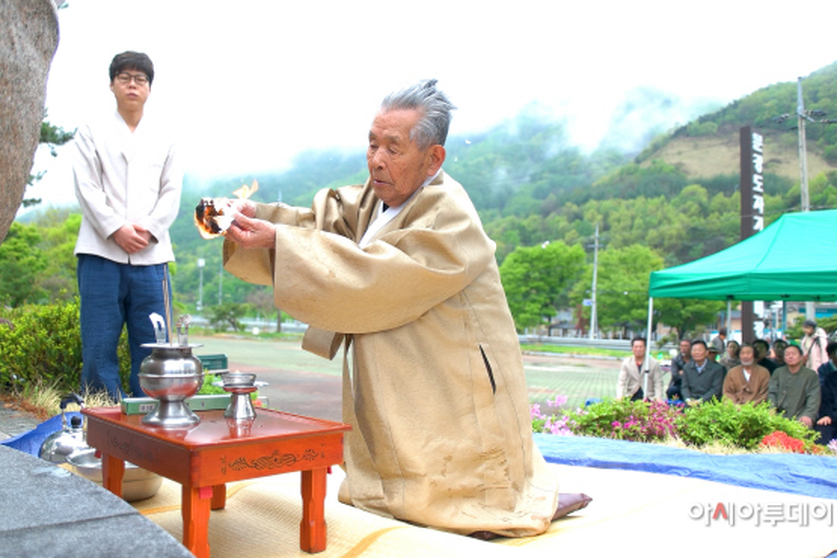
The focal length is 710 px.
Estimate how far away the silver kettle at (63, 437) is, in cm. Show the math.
Edges: (81, 397), (51, 462)
True span ≈ 31.5 cm
Apparent span = √((81 - 51)² + (462 - 397)²) = 72 px
Distance from the camera = focal length × true span / apparent span = 710 × 31.5 / 72 = 310.6 cm
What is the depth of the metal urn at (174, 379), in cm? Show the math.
Edges: (182, 316), (191, 426)
True span ≈ 34.3 cm
Apparent span = √((191 - 182)² + (426 - 316)²) = 110 px
Distance from the camera = focal length × true span / apparent span = 710 × 34.3 / 110 = 221.4 cm
